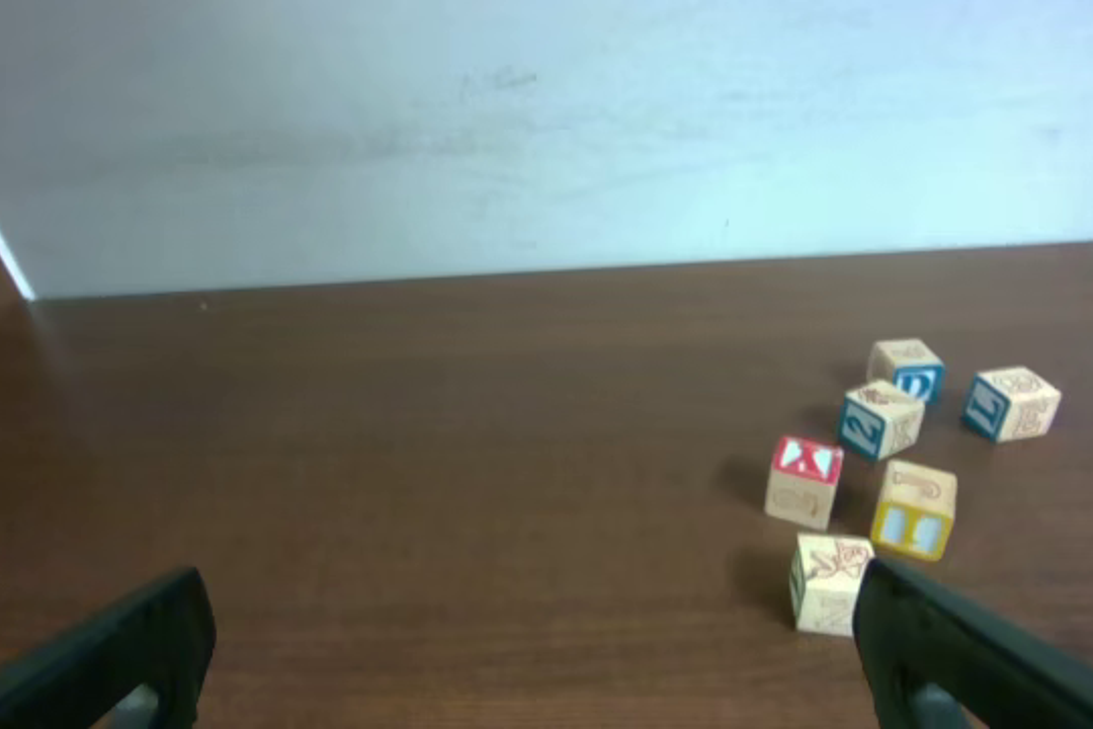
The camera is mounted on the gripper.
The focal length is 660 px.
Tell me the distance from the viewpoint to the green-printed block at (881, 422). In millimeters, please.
Looks like 361 mm.
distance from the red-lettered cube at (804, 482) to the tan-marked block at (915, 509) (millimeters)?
I'd say 49 mm.
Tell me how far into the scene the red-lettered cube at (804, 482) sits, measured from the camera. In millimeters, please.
324 mm or so.
